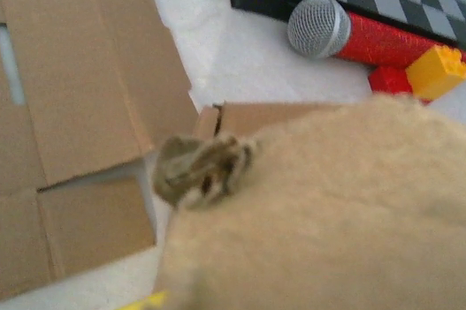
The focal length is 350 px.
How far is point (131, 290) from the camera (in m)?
0.179
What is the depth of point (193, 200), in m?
0.129
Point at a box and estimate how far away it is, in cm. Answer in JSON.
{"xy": [103, 97], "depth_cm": 19.8}
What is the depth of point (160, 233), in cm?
19.8
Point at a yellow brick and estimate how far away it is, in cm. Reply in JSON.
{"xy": [438, 71], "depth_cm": 31.6}
